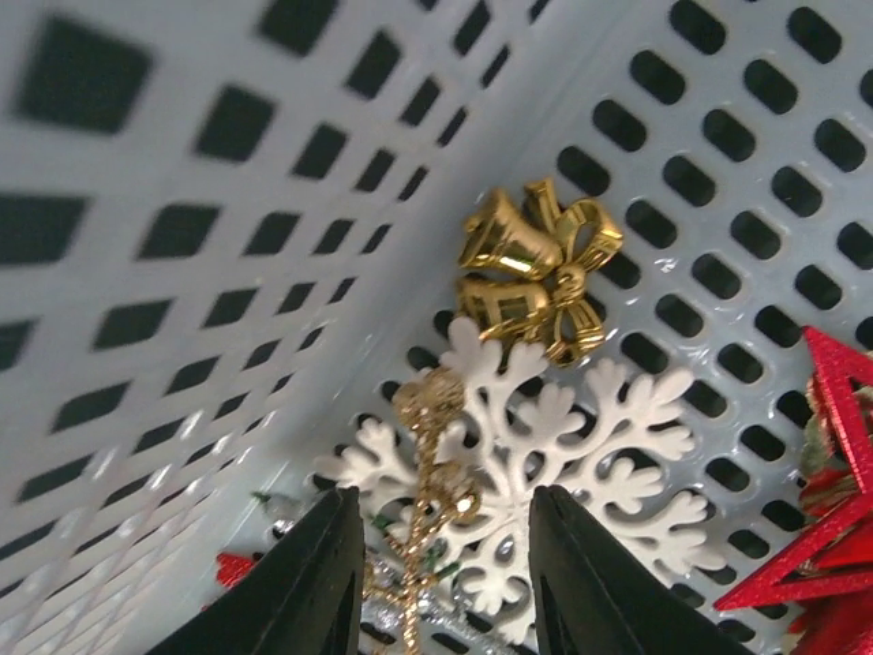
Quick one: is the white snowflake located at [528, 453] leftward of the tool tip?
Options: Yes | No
No
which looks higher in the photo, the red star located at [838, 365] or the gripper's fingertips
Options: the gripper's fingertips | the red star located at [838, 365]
the red star located at [838, 365]
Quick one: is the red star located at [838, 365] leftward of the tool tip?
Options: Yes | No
No
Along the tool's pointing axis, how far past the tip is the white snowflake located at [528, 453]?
13 mm.
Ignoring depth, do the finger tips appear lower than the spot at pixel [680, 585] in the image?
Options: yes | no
no
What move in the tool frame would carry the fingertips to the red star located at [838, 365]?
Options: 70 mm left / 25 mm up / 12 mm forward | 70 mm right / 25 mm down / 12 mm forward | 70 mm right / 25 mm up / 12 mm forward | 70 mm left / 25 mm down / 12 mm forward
70 mm right / 25 mm up / 12 mm forward
